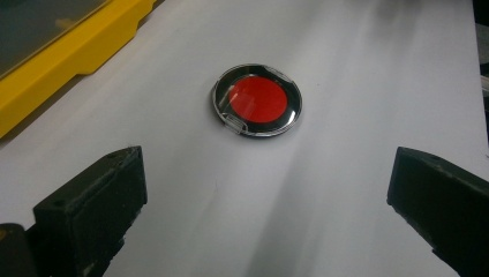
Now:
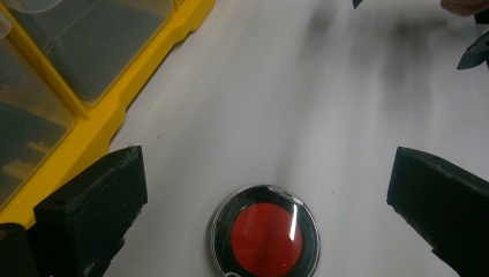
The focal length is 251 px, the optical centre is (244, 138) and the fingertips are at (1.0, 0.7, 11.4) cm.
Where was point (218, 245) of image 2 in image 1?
[217, 101]
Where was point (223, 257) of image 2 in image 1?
[222, 107]
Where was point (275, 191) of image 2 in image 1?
[269, 70]
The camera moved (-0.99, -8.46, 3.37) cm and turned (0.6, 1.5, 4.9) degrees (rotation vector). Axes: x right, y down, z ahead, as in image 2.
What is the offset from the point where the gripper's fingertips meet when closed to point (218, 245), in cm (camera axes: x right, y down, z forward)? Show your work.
Match in image 1: (217, 101)
Lens distortion: small
Without the rotation = (217, 101) rotated by (-0.6, -1.5, -4.9) degrees = (207, 106)
Shift in y = 106 - 245 = -139 px
Pixels from centre = 106 - 138 = -32 px
Depth = (focal length * move down - pixels from centre * move ahead) / shift = (251 * (-8.46) - (-32) * 3.37) / (-139) = (-2123.46 - (-107.84)) / (-139) = -2015.62 / (-139) = 14.5 cm
Right of the camera = (x - centre x) * depth / focal length = (218 - 244) * 14.5 / 251 = -1.5 cm
Down from the camera = (y - centre y) * depth / focal length = (245 - 138) * 14.5 / 251 = 6.2 cm
From the fingertips = (right, down, depth) - fingertips = (-1.5, 6.2, 14.5) - (1.0, 0.7, 11.4) = (-2.5, 5.5, 3.1) cm
Between the fingers? no
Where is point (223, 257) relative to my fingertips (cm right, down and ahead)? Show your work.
Match in image 1: (222, 107)
Lens distortion: small
Without the rotation = (222, 107) rotated by (-0.6, -1.5, -4.9) degrees = (213, 112)
Shift in y = 112 - 257 = -145 px
Pixels from centre = 112 - 138 = -26 px
Depth = (focal length * move down - pixels from centre * move ahead) / shift = (251 * (-8.46) - (-26) * 3.37) / (-145) = (-2123.46 - (-87.62)) / (-145) = -2035.84 / (-145) = 14.0 cm
Right of the camera = (x - centre x) * depth / focal length = (223 - 244) * 14.0 / 251 = -1.2 cm
Down from the camera = (y - centre y) * depth / focal length = (257 - 138) * 14.0 / 251 = 6.6 cm
From the fingertips = (right, down, depth) - fingertips = (-1.2, 6.6, 14.0) - (1.0, 0.7, 11.4) = (-2.2, 5.9, 2.6) cm
Between the fingers? no
